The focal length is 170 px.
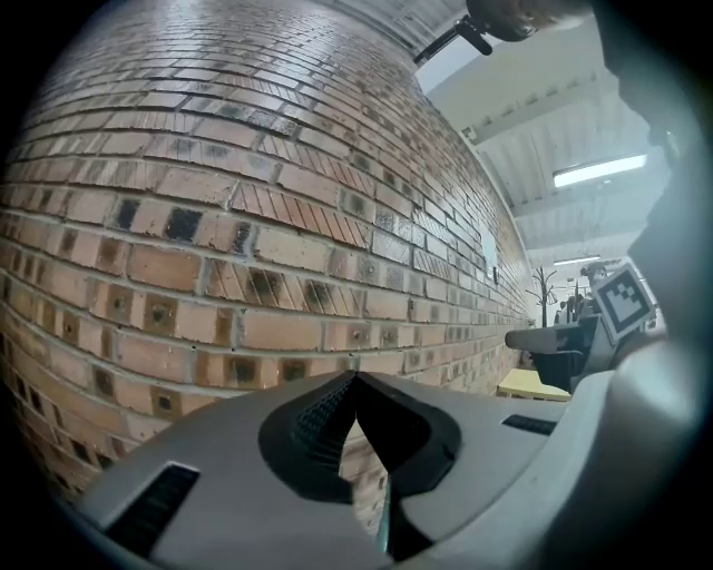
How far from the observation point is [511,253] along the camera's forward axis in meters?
1.266

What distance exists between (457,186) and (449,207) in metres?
0.207

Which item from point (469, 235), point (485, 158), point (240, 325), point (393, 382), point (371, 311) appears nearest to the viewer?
point (393, 382)

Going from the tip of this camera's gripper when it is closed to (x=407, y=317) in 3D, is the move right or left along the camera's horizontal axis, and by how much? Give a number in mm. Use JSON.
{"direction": "right", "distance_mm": 103}

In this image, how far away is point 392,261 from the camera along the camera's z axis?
349mm

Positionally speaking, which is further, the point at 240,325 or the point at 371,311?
the point at 371,311

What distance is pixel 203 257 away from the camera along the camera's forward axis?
0.565ft

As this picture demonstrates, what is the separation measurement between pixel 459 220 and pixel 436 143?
0.396m

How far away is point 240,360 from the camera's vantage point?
186mm

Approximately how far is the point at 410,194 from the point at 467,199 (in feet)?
1.610

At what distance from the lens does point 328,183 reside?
28.0cm

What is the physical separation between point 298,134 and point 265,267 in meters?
0.273

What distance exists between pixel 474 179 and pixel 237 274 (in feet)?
4.121

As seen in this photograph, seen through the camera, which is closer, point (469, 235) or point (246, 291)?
point (246, 291)

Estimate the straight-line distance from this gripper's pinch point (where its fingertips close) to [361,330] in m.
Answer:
0.183

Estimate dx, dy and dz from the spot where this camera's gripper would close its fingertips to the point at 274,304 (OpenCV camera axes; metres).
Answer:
(-0.122, -0.026, 0.109)

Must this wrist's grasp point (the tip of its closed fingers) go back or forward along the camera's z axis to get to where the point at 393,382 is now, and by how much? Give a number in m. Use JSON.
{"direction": "back", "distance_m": 0.021}

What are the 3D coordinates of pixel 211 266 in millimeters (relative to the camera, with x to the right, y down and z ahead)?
(-189, -24, 178)

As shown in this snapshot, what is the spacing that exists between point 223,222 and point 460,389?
788mm

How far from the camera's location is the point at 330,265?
270mm

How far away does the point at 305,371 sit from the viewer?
23.2 cm

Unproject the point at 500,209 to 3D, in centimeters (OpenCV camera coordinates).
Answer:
(135.3, -70.7, 121.9)

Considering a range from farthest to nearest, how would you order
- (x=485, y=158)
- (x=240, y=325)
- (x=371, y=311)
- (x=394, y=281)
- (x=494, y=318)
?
(x=485, y=158)
(x=494, y=318)
(x=394, y=281)
(x=371, y=311)
(x=240, y=325)

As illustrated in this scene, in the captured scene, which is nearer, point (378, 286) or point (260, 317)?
point (260, 317)

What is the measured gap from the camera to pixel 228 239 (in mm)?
192

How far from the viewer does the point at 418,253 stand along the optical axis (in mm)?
398

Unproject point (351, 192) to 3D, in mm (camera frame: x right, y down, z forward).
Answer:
(-11, -183, 306)
